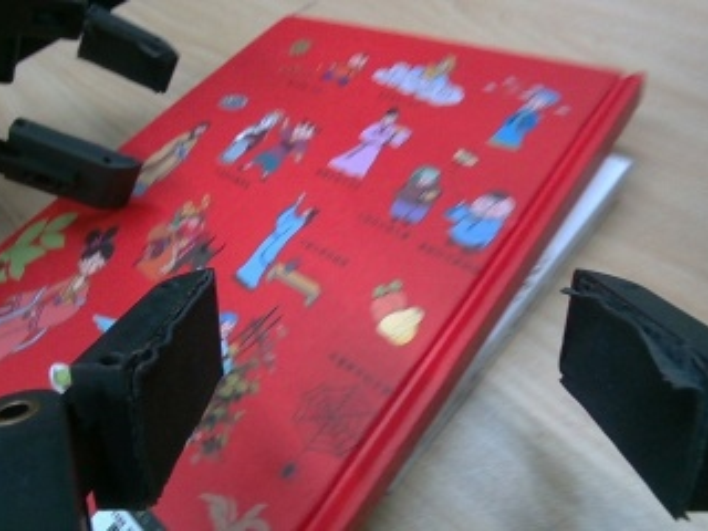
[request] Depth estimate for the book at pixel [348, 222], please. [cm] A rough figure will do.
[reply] The camera is 16cm from the book at pixel [348, 222].
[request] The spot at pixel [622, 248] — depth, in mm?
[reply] 168mm from the camera.
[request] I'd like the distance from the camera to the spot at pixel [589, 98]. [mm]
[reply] Estimated at 174mm.
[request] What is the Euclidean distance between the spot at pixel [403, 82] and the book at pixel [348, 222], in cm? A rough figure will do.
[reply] It's about 8cm.
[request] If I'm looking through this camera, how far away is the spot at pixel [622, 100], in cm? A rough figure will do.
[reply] It's roughly 17cm from the lens.
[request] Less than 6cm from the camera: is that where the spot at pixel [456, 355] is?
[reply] no
